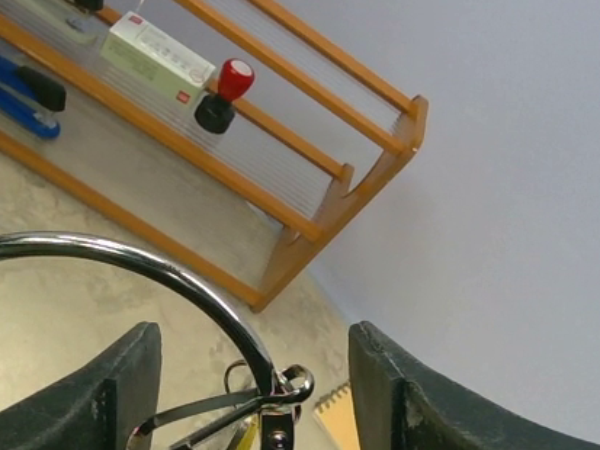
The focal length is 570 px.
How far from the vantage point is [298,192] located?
66.8 centimetres

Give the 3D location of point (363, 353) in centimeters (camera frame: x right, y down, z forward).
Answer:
(1.5, 2.9, 13.0)

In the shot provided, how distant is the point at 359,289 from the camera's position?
800 millimetres

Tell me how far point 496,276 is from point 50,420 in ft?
2.164

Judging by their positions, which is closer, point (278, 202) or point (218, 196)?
point (278, 202)

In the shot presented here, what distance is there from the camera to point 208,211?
0.775 m

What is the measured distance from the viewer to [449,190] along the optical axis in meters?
0.693

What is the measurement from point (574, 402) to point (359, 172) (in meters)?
0.370

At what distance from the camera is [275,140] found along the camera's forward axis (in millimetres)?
696

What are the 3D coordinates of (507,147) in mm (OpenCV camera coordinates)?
(224, -83, 642)

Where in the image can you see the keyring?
(32, 241)

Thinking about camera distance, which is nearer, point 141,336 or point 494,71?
point 141,336

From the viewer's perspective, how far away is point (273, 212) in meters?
0.605

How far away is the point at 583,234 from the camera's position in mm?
616

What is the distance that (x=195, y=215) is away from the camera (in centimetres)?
75.5

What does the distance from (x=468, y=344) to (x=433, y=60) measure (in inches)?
13.58

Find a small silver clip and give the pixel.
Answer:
[198,421]

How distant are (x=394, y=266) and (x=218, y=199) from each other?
25.8 centimetres
